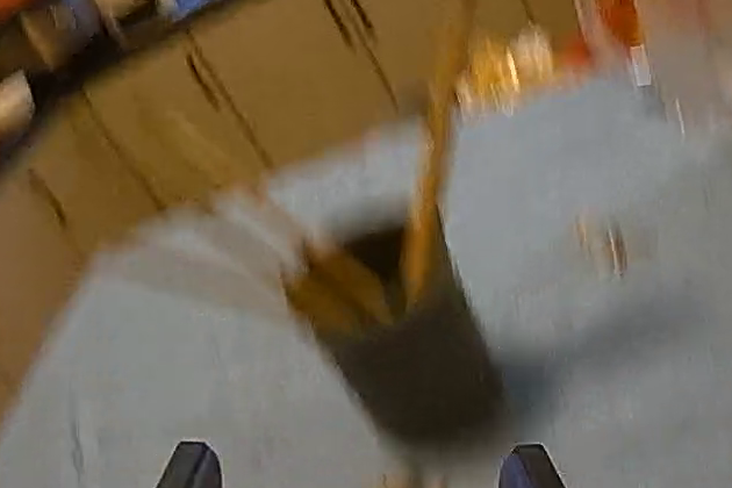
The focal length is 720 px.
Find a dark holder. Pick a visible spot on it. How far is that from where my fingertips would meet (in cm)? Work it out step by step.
Where the fingertips would meet: at (361, 470), depth ≈ 12.9 cm
Dark holder: at (423, 372), depth ≈ 32.8 cm
Ahead = object depth − fingertip depth = 32.8 − 12.9 = 19.9 cm
Right of the fingertips ≈ 3.0 cm
Down from the fingertips ≈ 0.9 cm
Distance = √(ahead² + right² + down²) = √(19.9² + 3.0² + 0.9²) = 20.1 cm
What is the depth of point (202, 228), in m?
0.69
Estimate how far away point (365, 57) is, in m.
1.57
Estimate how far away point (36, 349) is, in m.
1.38
